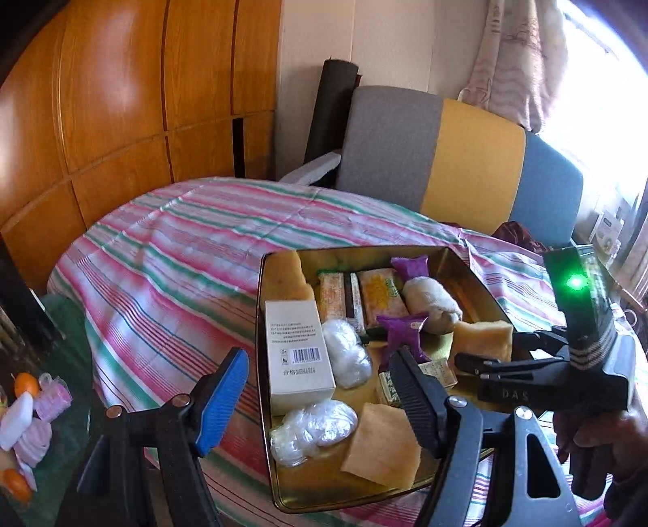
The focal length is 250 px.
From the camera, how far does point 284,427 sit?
0.160m

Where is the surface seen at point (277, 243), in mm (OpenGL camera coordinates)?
(-68, 67, -406)

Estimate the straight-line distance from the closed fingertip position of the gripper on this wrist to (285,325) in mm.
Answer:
90

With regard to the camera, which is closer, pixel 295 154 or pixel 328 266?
pixel 328 266

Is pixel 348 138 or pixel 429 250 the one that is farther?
pixel 348 138

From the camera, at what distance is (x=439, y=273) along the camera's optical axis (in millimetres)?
356

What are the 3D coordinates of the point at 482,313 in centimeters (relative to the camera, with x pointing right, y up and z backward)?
(21.5, -3.9, -27.3)

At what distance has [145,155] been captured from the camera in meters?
0.595

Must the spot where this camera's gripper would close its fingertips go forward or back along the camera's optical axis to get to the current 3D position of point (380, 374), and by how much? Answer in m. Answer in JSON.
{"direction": "forward", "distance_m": 0.075}

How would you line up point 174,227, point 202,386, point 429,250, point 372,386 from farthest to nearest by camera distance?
point 174,227 > point 429,250 > point 372,386 > point 202,386

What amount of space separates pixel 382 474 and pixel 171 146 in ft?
3.303

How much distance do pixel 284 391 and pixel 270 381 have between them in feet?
0.042

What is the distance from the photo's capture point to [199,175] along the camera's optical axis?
2.854 feet

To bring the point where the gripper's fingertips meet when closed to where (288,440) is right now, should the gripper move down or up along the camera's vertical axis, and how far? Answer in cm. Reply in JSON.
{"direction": "down", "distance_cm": 7.7}

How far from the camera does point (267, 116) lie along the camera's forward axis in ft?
3.618

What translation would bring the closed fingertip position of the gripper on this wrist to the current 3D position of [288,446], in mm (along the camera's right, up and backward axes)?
(-21, -82, -19)

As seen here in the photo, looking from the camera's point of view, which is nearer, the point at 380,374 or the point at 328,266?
the point at 380,374

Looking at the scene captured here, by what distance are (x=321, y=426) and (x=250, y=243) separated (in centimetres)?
31.6

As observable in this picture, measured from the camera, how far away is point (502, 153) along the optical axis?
26.59 inches

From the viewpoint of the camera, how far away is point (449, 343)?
0.269 meters

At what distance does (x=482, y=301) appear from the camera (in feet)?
0.904

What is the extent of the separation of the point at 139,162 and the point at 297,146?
0.896m

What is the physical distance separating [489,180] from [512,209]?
0.501ft

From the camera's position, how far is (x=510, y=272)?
38.6cm

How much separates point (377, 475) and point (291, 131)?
1474 mm

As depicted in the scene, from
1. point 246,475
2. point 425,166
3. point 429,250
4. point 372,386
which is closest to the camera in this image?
point 246,475

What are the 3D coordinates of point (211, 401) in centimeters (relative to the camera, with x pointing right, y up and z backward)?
(-3.7, -4.1, -7.3)
